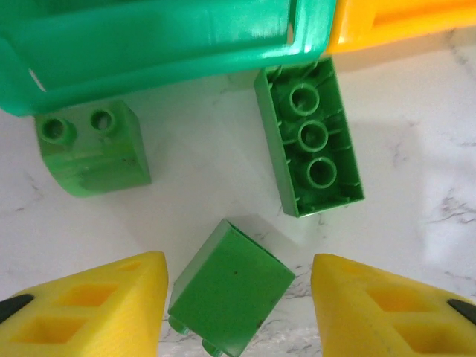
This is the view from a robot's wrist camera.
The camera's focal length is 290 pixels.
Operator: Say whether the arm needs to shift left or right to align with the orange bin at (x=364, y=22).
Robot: Right.
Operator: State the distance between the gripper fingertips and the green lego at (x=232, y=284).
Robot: 1.5 centimeters.
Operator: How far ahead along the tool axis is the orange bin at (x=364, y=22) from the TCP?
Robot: 5.5 centimeters.
